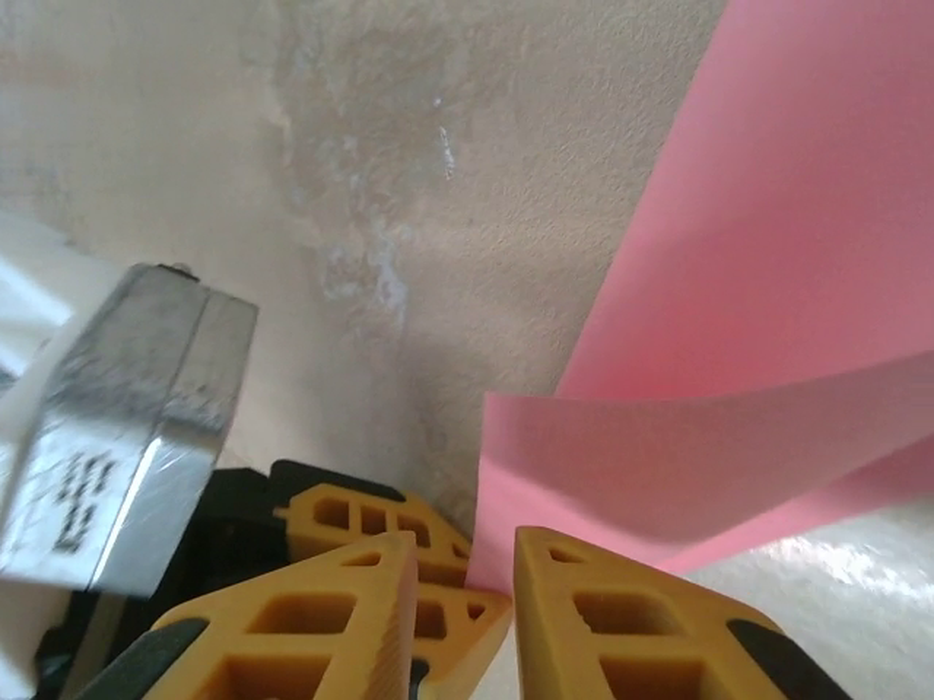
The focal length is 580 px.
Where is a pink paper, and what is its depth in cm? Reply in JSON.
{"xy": [750, 371], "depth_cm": 10.3}
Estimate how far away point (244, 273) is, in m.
0.223
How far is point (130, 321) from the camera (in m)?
0.090
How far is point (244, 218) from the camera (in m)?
0.213
